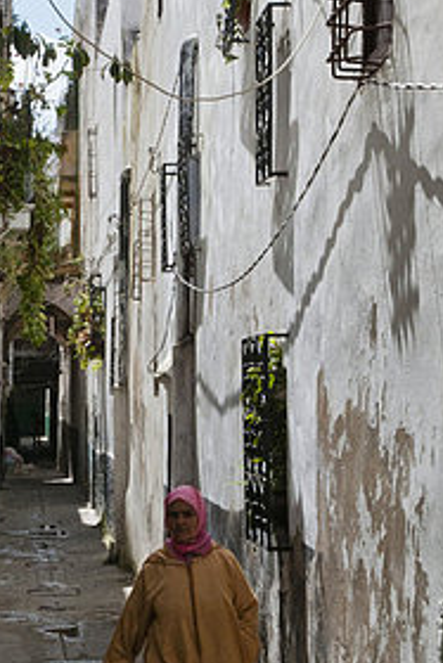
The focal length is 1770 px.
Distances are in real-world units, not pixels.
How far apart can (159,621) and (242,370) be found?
3.30m

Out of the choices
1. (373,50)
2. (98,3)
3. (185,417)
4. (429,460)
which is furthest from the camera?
(98,3)

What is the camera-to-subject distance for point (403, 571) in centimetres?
668

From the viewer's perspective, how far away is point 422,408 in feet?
21.1

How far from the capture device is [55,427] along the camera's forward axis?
4982cm

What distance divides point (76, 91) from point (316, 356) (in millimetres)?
28306

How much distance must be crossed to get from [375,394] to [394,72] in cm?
130

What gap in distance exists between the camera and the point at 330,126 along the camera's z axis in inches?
330

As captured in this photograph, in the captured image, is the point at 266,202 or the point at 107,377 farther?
the point at 107,377

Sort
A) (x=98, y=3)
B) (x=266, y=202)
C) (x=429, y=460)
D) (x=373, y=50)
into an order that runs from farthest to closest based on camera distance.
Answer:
(x=98, y=3), (x=266, y=202), (x=373, y=50), (x=429, y=460)

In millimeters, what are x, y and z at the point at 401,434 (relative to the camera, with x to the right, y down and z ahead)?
(684, 392, 6761)

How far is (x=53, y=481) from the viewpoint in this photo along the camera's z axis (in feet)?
128

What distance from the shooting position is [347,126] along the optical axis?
7903 mm

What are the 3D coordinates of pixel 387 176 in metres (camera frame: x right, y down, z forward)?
(0.65, -0.61, 7.02)

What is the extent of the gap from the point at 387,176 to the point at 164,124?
34.5 ft

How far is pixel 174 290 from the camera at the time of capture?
15849 mm

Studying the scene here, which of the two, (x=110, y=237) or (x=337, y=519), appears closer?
(x=337, y=519)

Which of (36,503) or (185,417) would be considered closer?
(185,417)

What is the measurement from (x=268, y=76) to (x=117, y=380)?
13.4 metres

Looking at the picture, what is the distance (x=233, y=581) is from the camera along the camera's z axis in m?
8.41

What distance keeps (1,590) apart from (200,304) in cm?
558

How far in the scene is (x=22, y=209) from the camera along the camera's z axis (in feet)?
35.3

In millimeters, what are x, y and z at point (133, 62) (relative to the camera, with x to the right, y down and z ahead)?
(-1088, -3335, 21916)
